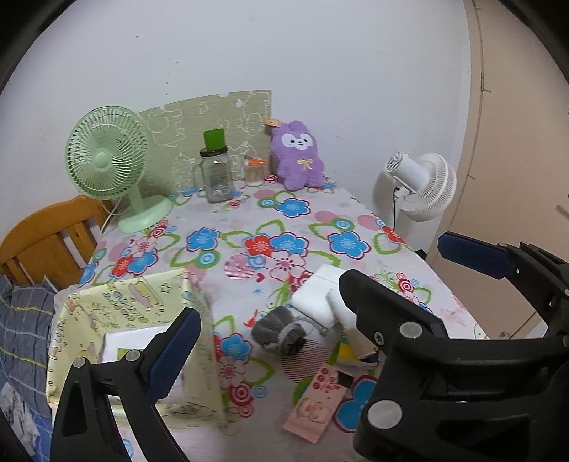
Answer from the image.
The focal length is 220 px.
As for the point at (406, 191) and the point at (265, 377), the farther away is the point at (406, 191).
The point at (350, 256) lies at roughly 0.38 meters from the camera.
Seen from the camera, the point at (104, 316) lies at a depth of 0.21 meters.
From the camera's viewpoint, the farther of the point at (378, 257) and the point at (257, 361) is the point at (378, 257).
Taking depth into account, the point at (406, 191) and the point at (104, 316) are 0.91 meters apart.
